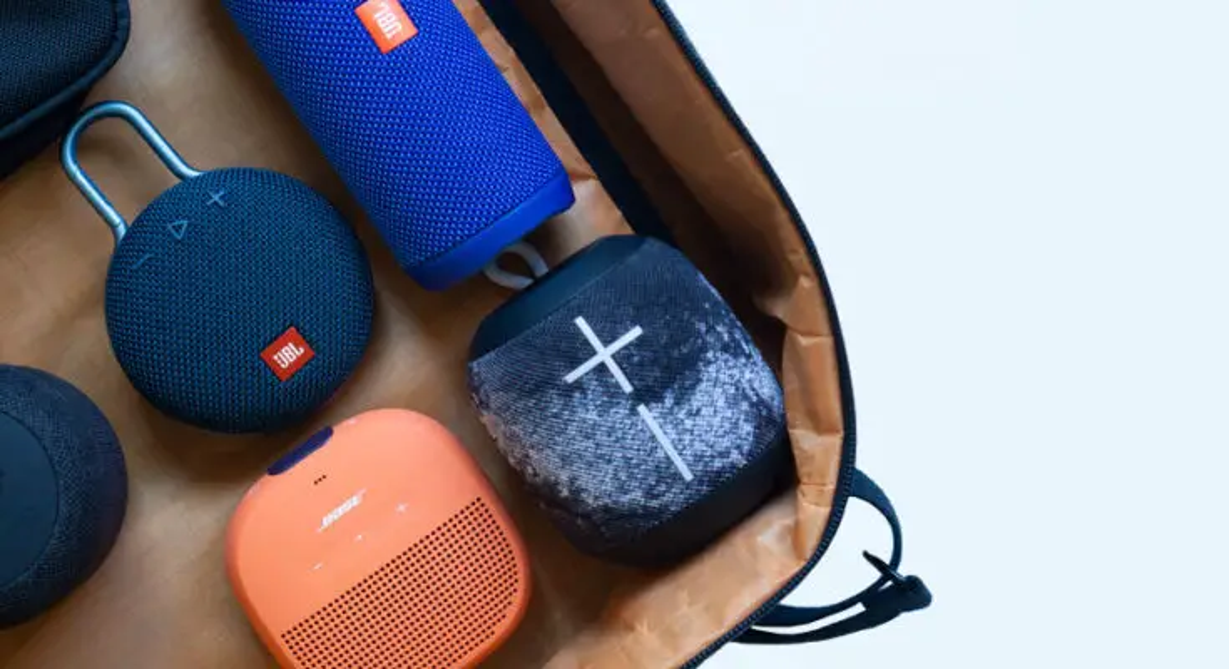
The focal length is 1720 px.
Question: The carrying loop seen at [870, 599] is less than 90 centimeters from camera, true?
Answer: Yes

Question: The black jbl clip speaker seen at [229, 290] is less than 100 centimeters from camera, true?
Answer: Yes

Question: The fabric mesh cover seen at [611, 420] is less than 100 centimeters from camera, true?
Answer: Yes

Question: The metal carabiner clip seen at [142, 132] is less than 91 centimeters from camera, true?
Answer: Yes

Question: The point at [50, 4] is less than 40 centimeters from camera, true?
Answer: No

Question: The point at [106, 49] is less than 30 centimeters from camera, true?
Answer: No

